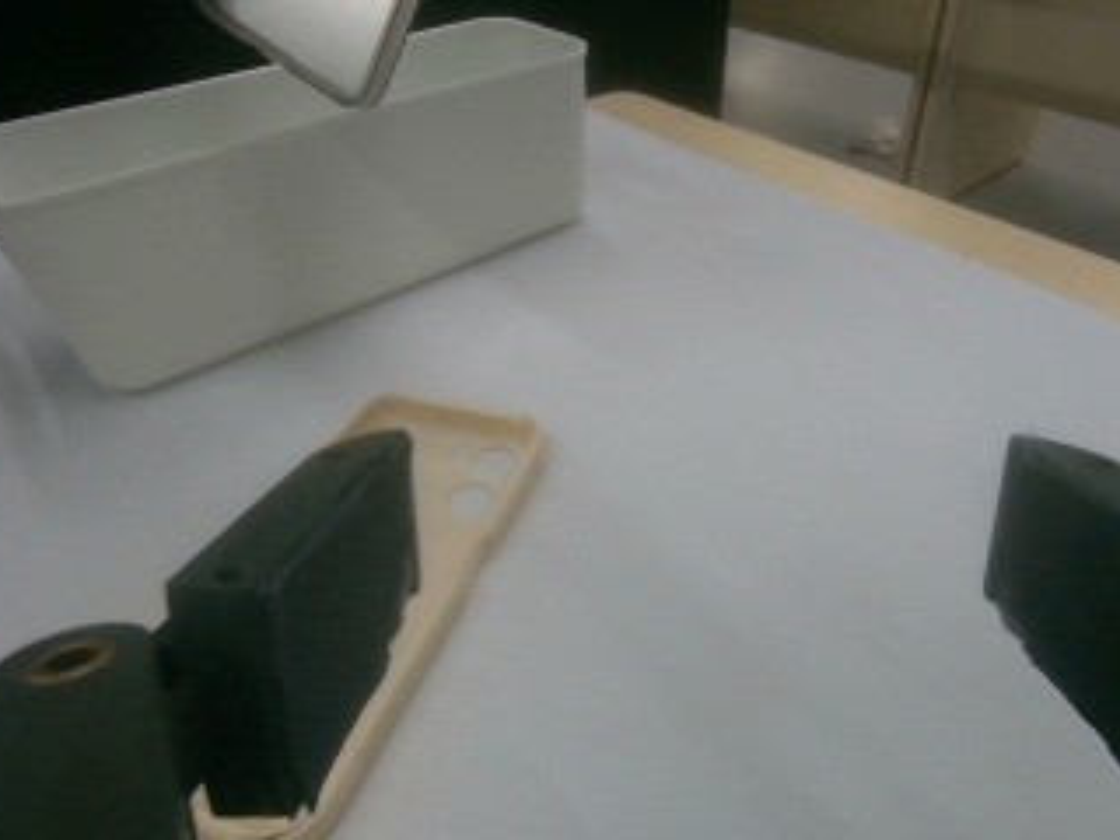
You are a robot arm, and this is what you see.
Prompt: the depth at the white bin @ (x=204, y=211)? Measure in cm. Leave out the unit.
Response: 30.6

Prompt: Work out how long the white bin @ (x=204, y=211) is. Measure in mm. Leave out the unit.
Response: 253

